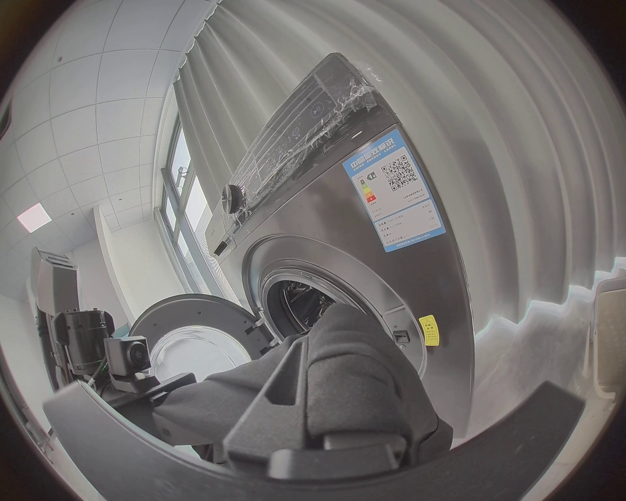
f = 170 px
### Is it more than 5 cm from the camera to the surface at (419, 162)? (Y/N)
Y

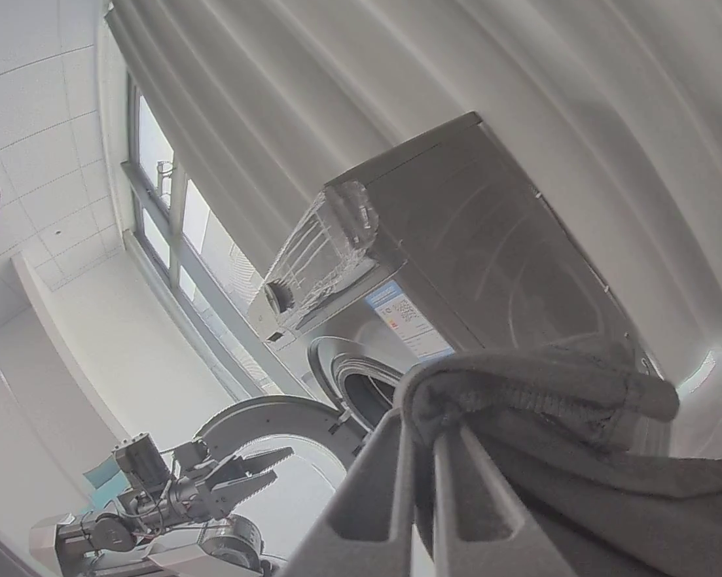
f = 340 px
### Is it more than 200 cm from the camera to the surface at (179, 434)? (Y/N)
Y

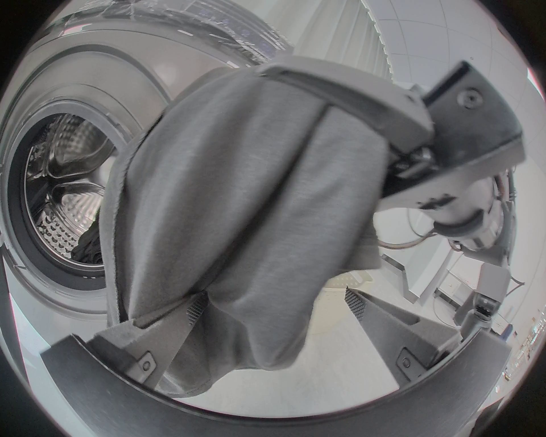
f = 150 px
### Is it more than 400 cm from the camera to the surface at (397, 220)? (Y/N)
N

